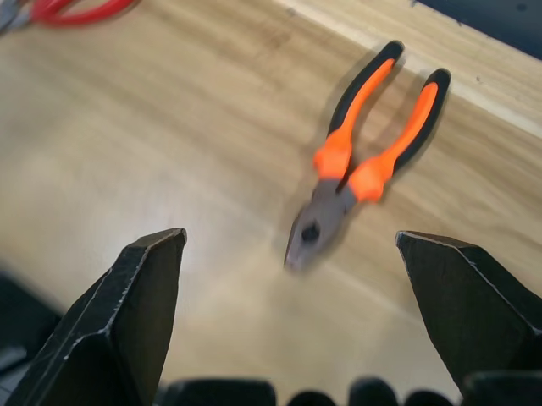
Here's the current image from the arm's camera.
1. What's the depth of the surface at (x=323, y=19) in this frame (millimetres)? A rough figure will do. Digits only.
232
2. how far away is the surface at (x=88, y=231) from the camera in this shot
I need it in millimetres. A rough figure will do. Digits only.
188
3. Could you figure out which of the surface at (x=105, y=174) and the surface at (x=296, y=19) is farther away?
surface at (x=296, y=19)
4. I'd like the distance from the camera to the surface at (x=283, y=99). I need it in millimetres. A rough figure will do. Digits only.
215
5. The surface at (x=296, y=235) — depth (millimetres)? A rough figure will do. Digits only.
178
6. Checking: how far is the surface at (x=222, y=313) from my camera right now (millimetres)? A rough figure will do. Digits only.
177
